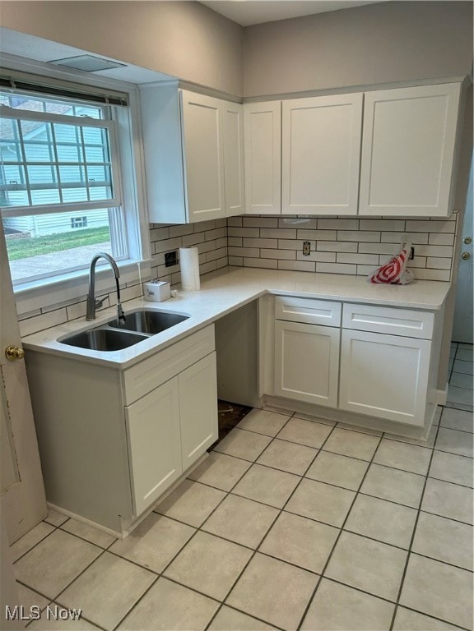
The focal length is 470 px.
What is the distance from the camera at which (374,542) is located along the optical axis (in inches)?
82.7

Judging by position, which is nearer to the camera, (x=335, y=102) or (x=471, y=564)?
(x=471, y=564)

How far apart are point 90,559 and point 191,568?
45 centimetres

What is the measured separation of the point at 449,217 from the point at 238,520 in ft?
7.25

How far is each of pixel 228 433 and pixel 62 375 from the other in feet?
4.15

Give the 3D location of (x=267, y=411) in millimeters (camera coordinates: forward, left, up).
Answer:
(3285, -212, -675)

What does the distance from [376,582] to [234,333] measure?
5.62 feet

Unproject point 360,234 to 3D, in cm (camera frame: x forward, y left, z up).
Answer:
(323, -85, 56)

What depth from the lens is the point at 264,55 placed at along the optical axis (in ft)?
9.90

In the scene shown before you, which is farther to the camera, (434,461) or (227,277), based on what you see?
(227,277)

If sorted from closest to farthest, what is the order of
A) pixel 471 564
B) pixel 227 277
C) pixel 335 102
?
pixel 471 564 → pixel 335 102 → pixel 227 277

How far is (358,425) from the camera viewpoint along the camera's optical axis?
10.0 ft

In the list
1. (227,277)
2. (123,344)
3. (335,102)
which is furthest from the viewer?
(227,277)

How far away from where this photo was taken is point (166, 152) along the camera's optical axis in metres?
2.70

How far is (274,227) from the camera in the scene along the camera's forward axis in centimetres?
352

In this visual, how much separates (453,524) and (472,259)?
9.05ft

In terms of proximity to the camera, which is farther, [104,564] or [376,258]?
[376,258]

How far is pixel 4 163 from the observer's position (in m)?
2.10

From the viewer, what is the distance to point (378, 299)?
106 inches

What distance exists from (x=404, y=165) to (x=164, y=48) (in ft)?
4.89

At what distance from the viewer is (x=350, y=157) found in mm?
2885

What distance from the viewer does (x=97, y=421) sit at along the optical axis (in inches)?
80.9

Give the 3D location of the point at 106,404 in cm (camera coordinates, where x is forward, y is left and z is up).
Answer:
(200, 56, -38)
